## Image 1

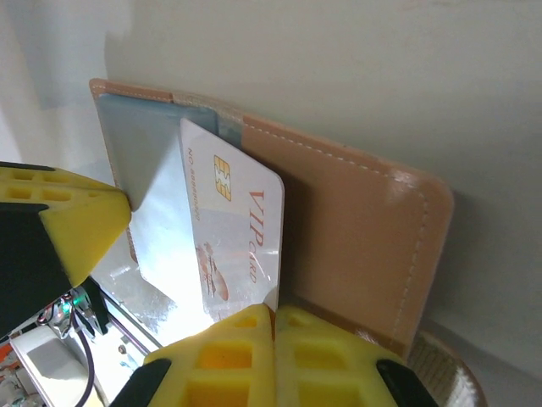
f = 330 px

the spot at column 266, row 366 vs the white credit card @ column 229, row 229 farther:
The white credit card @ column 229, row 229.
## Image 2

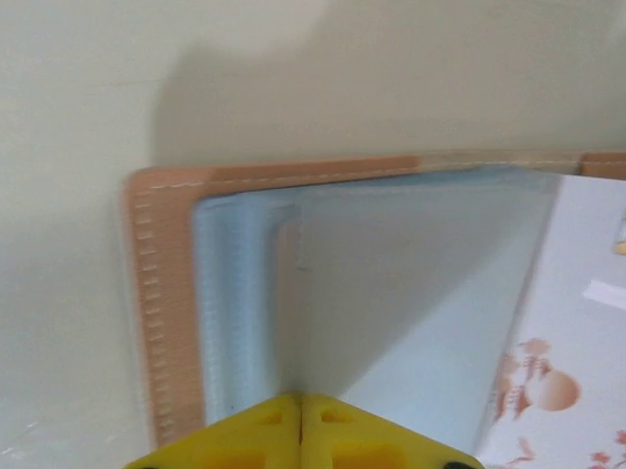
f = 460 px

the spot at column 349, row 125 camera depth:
91 millimetres.
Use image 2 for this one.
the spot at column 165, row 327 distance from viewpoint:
88 millimetres.
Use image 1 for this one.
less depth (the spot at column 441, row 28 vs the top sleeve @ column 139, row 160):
The spot at column 441, row 28.
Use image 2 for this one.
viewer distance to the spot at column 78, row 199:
77 millimetres.
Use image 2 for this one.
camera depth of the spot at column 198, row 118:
80 millimetres.
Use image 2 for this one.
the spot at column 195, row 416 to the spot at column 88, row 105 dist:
66 millimetres.
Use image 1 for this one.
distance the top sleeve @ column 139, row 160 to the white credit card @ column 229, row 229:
57 millimetres.
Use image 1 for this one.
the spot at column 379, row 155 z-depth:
78 millimetres.
